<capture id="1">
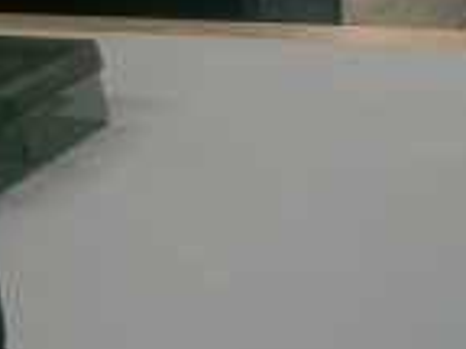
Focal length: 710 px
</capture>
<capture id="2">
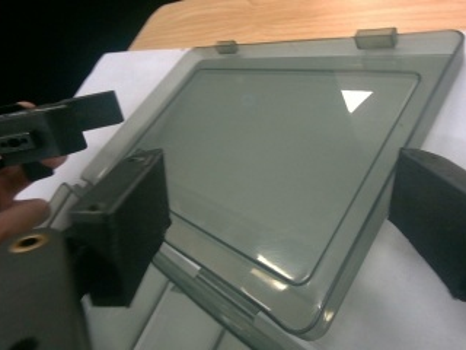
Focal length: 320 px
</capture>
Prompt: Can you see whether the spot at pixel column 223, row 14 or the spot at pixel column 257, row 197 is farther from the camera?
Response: The spot at pixel column 223, row 14.

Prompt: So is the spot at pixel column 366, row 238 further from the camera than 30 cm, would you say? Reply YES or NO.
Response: NO.

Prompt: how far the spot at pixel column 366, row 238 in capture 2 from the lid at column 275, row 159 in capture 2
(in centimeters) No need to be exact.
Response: 6 cm.

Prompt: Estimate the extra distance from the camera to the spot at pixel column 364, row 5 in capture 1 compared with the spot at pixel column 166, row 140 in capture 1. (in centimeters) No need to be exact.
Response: 284 cm.

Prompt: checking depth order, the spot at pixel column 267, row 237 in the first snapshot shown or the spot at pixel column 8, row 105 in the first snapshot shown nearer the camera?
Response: The spot at pixel column 267, row 237 in the first snapshot shown.

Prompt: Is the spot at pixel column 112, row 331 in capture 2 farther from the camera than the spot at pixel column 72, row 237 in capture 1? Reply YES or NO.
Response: NO.

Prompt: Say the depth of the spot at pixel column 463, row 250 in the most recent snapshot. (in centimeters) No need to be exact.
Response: 6 cm.

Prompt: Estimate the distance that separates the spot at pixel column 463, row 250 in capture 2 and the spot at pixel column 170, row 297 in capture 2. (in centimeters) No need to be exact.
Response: 15 cm.

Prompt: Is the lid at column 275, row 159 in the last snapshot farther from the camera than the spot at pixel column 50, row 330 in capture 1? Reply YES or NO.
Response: NO.

